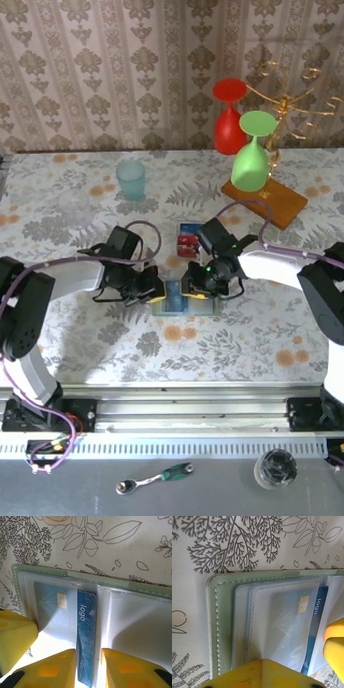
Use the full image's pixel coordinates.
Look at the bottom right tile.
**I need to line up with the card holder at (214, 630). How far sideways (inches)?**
Left by 0.9 inches

